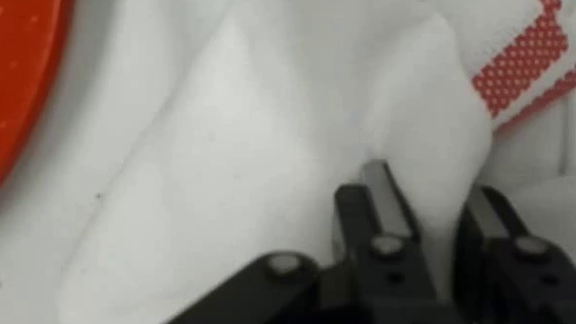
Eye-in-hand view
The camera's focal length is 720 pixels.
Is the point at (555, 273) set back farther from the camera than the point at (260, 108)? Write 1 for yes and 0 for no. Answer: 0
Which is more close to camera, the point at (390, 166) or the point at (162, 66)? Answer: point at (390, 166)
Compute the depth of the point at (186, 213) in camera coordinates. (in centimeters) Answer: 17.6
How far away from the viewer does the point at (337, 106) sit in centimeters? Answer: 16.5
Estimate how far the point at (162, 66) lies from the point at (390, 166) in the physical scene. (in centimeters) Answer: 7.8
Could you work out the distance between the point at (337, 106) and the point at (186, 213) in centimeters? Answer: 4.6
